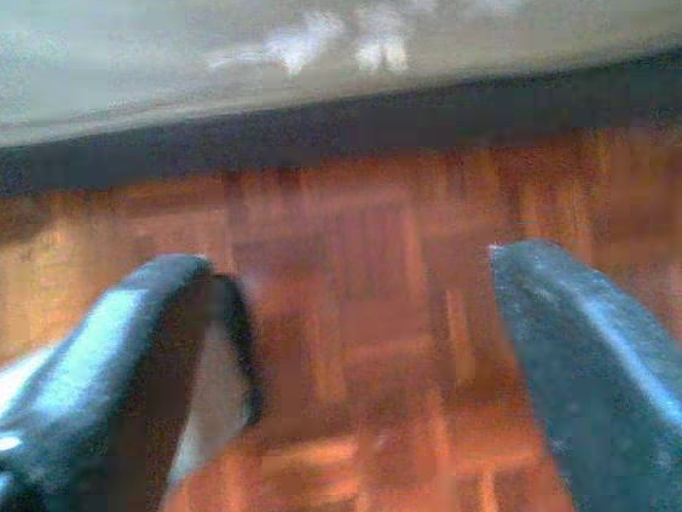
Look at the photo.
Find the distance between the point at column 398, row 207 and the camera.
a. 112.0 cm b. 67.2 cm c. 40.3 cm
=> b
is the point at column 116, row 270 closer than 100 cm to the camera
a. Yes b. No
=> a
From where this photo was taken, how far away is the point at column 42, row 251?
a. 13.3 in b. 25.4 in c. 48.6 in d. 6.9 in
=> b
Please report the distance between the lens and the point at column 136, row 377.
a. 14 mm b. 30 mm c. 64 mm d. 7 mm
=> c
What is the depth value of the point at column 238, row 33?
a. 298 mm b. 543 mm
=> a
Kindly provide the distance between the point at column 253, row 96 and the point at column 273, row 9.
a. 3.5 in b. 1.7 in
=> a
